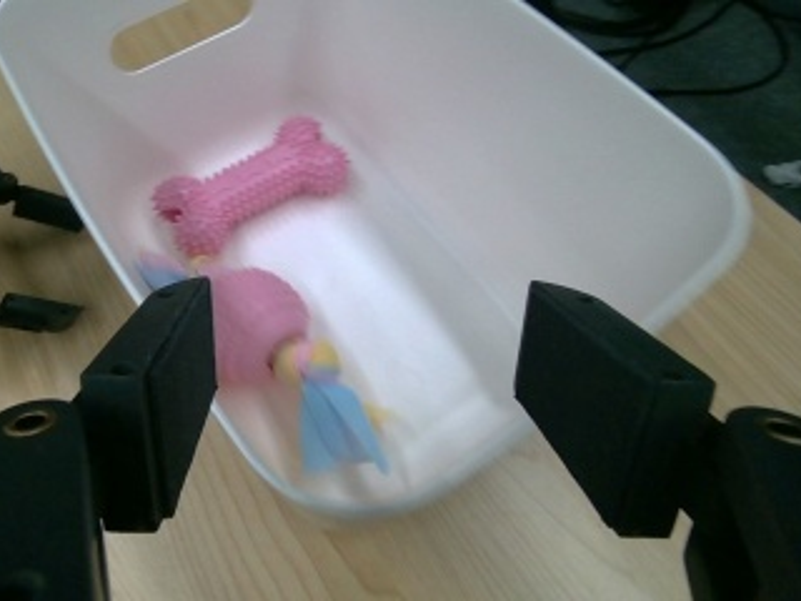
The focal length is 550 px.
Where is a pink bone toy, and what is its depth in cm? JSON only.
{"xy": [249, 189], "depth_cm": 32.1}
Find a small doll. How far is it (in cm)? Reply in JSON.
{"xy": [294, 364], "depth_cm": 27.4}
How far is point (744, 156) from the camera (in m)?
1.17
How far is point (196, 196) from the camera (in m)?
0.32
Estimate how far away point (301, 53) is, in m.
0.34
